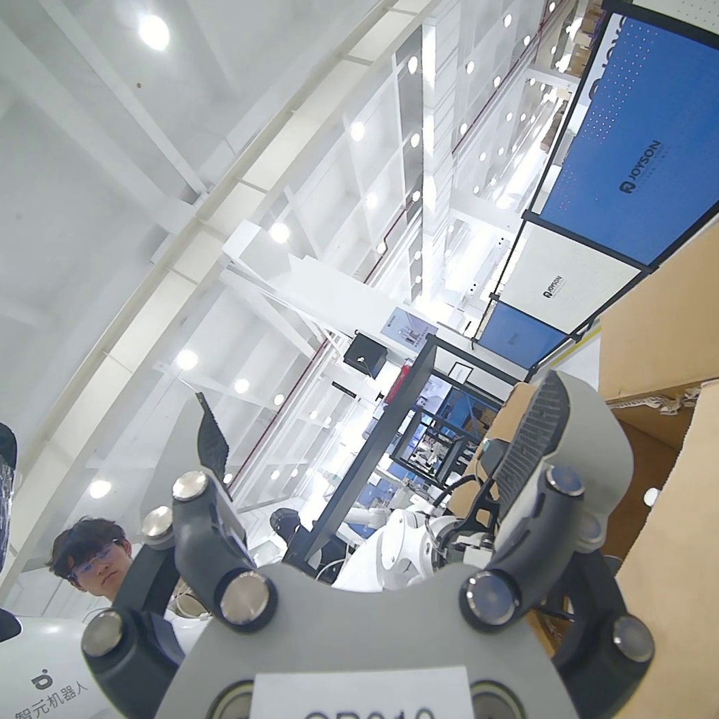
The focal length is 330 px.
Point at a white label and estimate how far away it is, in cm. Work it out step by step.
Position in the image: (368, 696)
Endpoints: (253, 692), (470, 692)
Span in pixels = 470 - 253 = 217 px
True span ≈ 3.4 cm
Distance = focal length * true span / span in pixels = 330 * 3.4 / 217 = 5.2 cm
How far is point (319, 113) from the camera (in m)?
3.906
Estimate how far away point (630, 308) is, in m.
0.360
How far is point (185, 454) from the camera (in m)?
0.093
